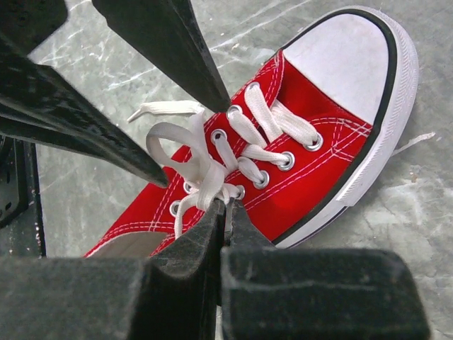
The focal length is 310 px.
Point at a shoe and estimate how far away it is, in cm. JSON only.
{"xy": [290, 154], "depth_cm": 15.1}
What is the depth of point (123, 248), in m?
0.176
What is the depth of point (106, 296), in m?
0.031
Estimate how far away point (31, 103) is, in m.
0.084
